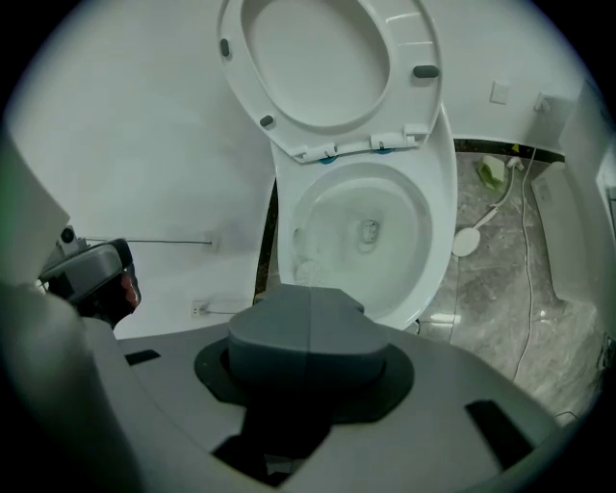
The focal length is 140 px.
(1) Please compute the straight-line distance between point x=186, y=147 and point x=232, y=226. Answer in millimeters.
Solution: Around 487 mm.
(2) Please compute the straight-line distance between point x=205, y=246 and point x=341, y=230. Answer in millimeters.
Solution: Around 632 mm.
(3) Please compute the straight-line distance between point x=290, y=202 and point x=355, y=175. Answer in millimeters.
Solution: Around 189 mm.
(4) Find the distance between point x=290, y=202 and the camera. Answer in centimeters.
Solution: Depth: 38.4 cm.
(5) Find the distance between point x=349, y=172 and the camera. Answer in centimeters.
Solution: 34.4 cm or so.
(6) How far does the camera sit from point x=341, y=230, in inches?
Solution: Point x=341, y=230 sits about 18.6 in away.
